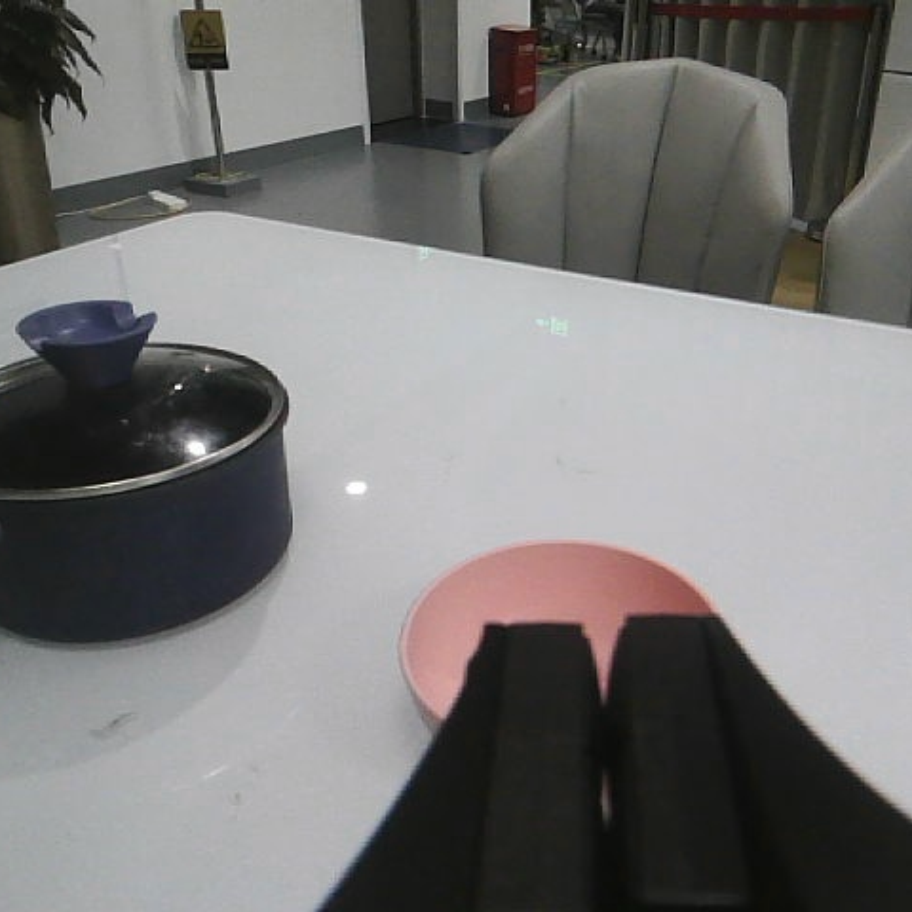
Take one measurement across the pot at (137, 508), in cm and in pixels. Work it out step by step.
Physical size ~ 14.8 cm
Edge pixels: (135, 325), (135, 635)
Size in pixels = 635 - 325 = 310 px
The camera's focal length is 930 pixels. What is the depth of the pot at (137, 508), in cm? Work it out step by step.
Depth = focal length * physical size / size in pixels = 930 * 14.8 / 310 = 44.4 cm
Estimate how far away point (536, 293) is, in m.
0.931
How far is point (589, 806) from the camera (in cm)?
8.0
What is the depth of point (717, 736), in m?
0.091
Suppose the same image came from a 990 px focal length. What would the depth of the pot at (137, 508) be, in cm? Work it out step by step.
Depth = focal length * physical size / size in pixels = 990 * 14.8 / 310 = 47.3 cm
